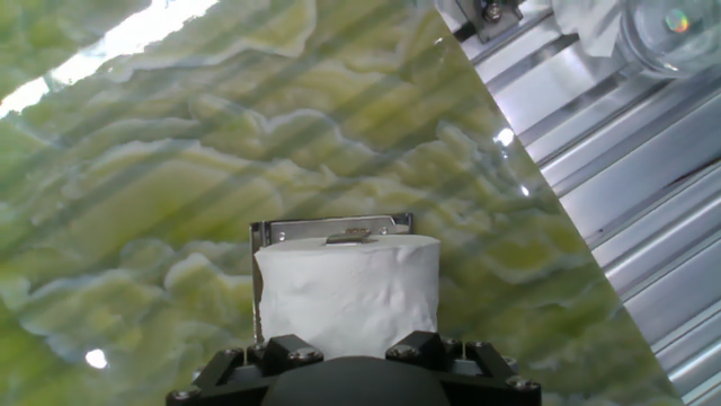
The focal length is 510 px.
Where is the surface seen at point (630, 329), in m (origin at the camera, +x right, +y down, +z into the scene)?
(0.171, 0.084, 0.328)

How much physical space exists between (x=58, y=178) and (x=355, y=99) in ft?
0.64

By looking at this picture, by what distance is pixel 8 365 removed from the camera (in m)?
0.32

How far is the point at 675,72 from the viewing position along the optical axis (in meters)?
0.32

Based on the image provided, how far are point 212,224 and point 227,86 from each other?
0.09 m

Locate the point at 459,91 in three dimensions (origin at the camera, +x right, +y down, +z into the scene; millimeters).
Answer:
(61, -69, 329)

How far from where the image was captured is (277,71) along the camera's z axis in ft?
1.07

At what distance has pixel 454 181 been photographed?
0.33 meters

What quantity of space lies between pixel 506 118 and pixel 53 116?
0.950 feet

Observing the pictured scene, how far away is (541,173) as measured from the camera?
1.080ft

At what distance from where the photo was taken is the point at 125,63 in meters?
0.33

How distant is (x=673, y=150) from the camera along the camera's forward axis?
33.2 centimetres

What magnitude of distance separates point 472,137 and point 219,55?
0.17 meters

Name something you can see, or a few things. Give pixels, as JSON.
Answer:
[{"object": "shelf", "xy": [330, 230]}]

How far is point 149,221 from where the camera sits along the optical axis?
1.066 feet
